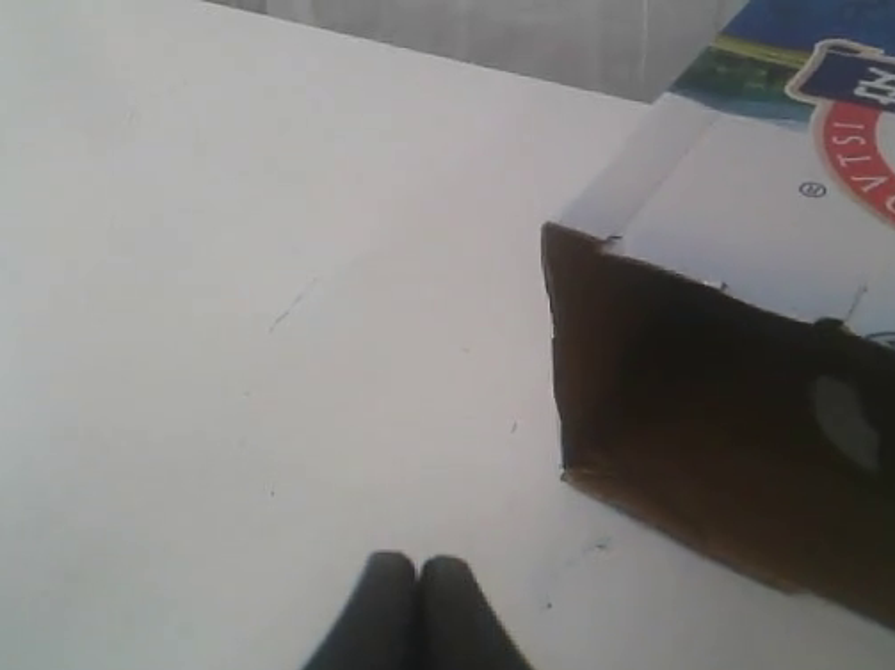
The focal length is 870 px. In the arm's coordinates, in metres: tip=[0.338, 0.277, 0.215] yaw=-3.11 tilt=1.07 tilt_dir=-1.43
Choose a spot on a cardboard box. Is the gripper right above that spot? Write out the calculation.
Cardboard box: at (769, 276)
Where the gripper would land: below the image
Gap right in the image ≈ 0.090 m
Gap up in the image ≈ 0.138 m
Image right, in the arm's axes = (cos(yaw), sin(yaw)) = (cos(-3.11), sin(-3.11)) = (-1.000, -0.032)
Image up, in the arm's axes = (-sin(yaw), cos(yaw)) = (0.032, -1.000)
Move = gap right × image right + gap up × image up = 0.090 × (-1.000, -0.032) + 0.138 × (0.032, -1.000) = (-0.086, -0.141) m
Target = tip + move = (0.338, 0.277) + (-0.086, -0.141) = (0.252, 0.136) m
Length of the move = √((-0.086)² + (-0.141)²) = 0.165 m
Lined up (within 0.02 m)? 0.165 ≥ 0.02, so no
